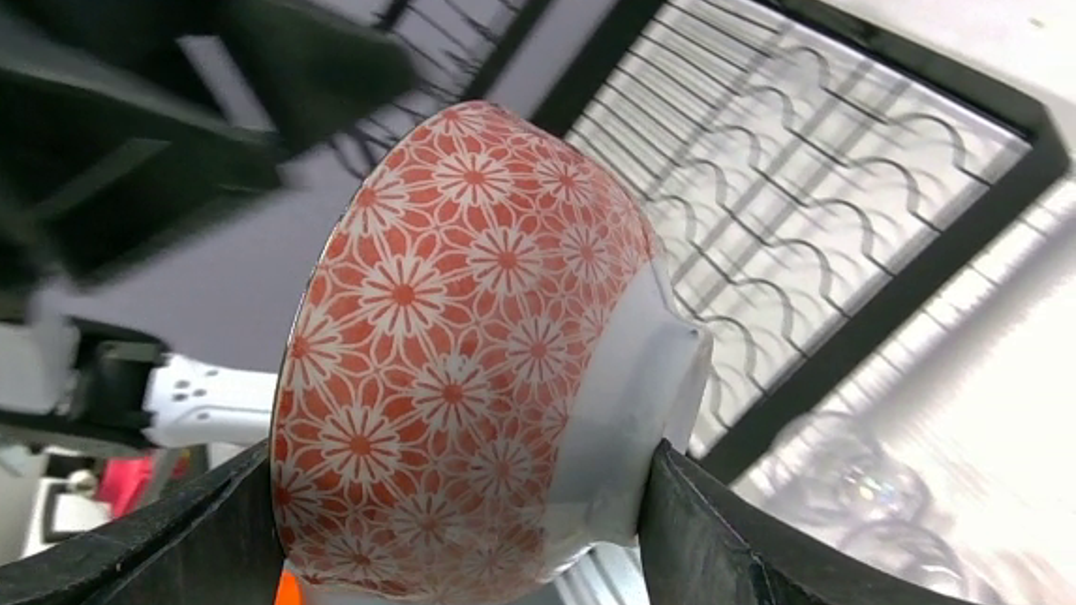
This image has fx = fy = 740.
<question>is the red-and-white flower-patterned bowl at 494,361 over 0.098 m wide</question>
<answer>no</answer>
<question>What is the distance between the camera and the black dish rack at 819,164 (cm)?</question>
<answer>51.9 cm</answer>
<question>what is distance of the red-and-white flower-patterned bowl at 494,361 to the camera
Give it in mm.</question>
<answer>121 mm</answer>
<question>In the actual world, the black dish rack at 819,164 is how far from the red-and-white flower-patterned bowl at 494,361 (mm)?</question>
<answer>482 mm</answer>
